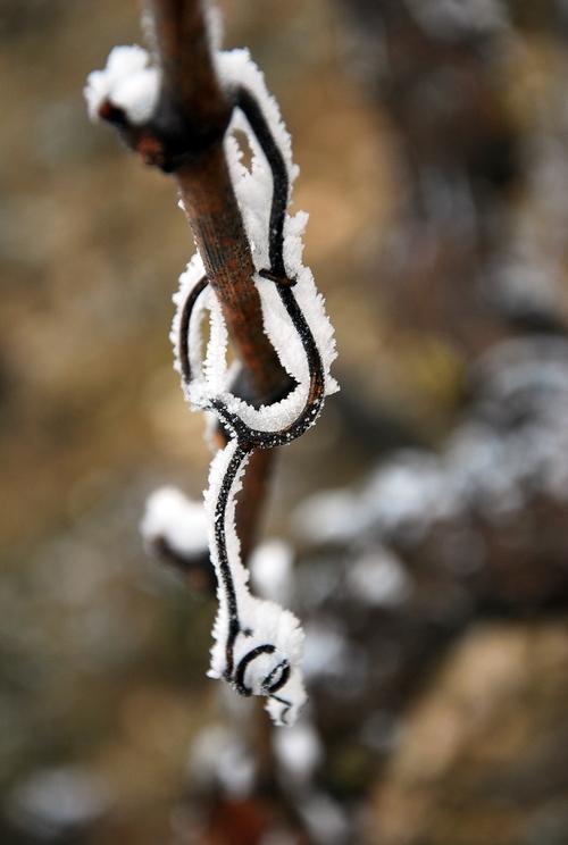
- the curled tendril at 255,436 breadth: 1.8 centimetres
- camera range to the curled tendril at 255,436: 17.1 centimetres
- the curled tendril at 255,436 longest visible dimension: 8.3 centimetres
